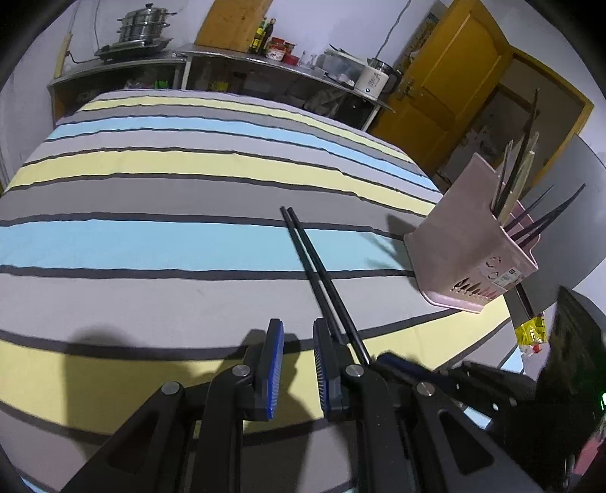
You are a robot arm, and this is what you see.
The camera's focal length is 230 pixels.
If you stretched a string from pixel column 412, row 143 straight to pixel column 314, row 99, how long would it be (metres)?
Just about 0.79 metres.
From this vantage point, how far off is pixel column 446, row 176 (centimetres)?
That's 292 centimetres.
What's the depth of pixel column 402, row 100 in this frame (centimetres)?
Around 107 centimetres.
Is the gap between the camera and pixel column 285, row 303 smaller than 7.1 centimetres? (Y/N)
N
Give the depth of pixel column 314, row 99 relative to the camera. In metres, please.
Roughly 1.20 metres.
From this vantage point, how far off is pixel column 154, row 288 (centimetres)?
Close to 12 centimetres.
